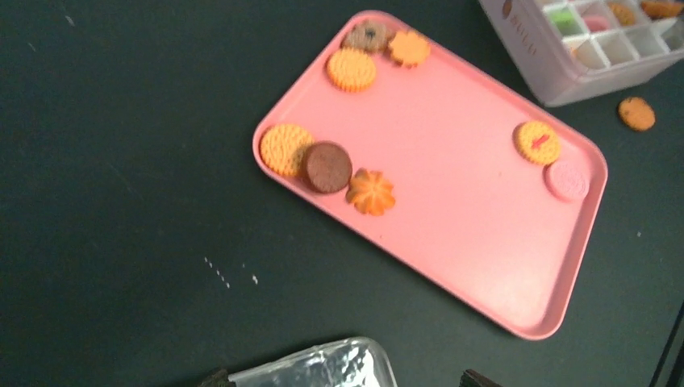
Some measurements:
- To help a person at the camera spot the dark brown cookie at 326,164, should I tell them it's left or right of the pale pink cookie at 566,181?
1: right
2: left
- 2
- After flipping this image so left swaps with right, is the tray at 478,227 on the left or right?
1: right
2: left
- 2
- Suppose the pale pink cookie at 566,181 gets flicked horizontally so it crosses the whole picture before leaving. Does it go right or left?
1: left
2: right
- 1
